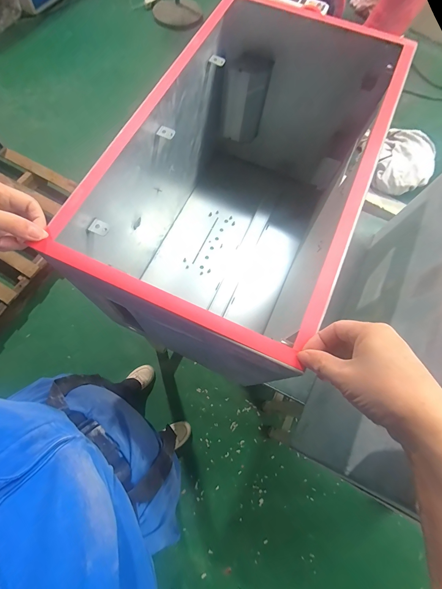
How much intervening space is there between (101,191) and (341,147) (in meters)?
0.526

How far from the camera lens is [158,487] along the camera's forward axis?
1.238ft

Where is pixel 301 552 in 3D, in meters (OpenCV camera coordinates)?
(0.300, 0.984, 1.046)

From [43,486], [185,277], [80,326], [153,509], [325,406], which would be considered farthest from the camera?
[80,326]

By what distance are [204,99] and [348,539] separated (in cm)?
149.8

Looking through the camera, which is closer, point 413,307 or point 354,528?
point 413,307

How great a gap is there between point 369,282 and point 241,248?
0.273 m

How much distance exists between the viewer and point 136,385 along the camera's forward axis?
3.775 ft

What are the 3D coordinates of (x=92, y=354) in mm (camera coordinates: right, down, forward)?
(-620, 285, 1247)

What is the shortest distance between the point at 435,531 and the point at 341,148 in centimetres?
65.2

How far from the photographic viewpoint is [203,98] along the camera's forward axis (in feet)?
1.774

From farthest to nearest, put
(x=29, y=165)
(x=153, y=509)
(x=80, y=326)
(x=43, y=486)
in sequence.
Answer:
(x=29, y=165), (x=80, y=326), (x=153, y=509), (x=43, y=486)

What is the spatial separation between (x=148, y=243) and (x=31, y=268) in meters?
1.015

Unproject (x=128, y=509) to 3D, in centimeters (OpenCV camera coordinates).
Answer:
(-10.2, 23.3, 28.3)

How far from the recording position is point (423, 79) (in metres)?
0.928

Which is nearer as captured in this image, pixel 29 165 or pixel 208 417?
pixel 208 417

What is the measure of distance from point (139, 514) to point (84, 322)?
3.763 feet

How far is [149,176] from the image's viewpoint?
0.465 m

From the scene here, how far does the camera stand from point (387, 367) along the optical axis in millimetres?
185

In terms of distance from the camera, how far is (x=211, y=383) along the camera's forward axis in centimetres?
123.7

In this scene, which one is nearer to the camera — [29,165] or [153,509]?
[153,509]

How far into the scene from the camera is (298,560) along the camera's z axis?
1.035 metres
